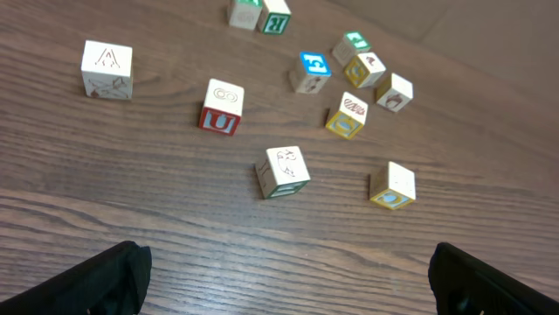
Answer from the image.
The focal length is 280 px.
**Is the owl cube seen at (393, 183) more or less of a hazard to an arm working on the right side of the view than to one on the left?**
more

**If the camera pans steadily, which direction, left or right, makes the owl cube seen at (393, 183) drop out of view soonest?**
left

